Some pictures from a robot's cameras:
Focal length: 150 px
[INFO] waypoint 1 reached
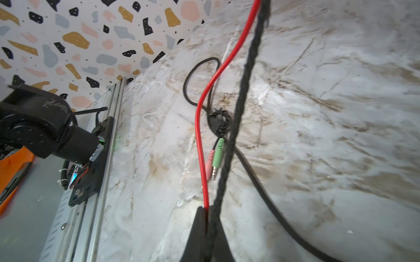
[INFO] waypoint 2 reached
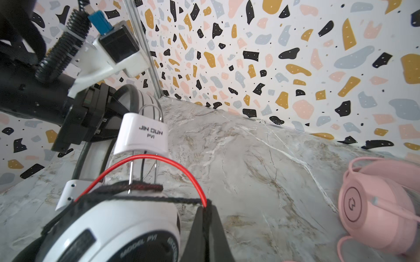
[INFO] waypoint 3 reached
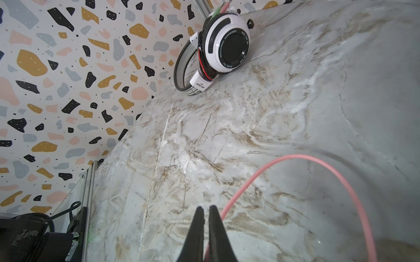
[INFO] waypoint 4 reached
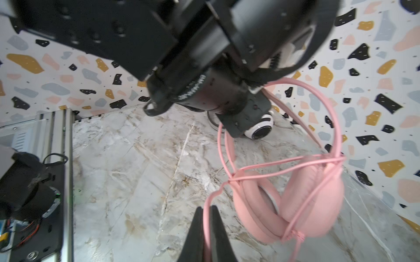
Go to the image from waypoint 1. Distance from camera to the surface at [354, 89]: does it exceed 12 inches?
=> no
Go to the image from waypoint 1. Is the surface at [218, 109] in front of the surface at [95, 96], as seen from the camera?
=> yes
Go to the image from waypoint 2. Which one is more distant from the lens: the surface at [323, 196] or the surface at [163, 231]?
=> the surface at [323, 196]
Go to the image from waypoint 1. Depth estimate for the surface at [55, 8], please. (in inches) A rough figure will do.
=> 16 inches
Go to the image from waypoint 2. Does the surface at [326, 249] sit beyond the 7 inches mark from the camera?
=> yes
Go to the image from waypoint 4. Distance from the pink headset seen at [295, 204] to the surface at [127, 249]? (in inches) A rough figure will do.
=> 13 inches
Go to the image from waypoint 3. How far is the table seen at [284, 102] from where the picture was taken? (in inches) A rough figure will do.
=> 9 inches
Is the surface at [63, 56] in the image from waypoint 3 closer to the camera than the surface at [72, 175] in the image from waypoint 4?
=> no
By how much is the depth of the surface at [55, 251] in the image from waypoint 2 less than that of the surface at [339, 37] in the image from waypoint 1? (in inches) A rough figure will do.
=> 4 inches
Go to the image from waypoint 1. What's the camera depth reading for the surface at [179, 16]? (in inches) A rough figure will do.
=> 19 inches
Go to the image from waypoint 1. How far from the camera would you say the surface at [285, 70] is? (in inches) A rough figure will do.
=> 8 inches
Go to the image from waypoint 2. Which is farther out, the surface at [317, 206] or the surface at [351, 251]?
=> the surface at [317, 206]
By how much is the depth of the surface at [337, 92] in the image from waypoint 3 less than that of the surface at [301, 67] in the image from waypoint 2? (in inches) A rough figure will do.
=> 9 inches
